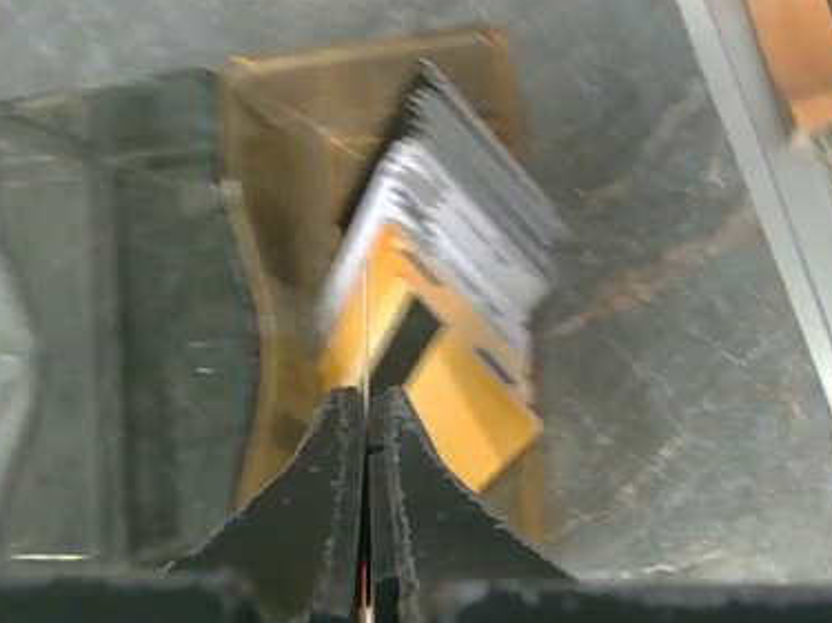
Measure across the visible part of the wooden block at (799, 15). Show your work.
Actual span ≈ 2.5 cm
Endpoints: (757, 30), (831, 5)
Span in pixels = sqrt((831 - 757)^2 + (30 - 5)^2) = 78 px
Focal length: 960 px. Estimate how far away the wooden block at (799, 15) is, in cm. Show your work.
Depth = focal length * actual span / span in pixels = 960 * 2.5 / 78 = 30.8 cm
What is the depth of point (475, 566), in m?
0.081
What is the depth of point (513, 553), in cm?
8.5
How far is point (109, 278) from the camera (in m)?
0.349
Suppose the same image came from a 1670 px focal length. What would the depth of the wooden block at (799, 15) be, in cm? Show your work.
Depth = focal length * actual span / span in pixels = 1670 * 2.5 / 78 = 53.5 cm
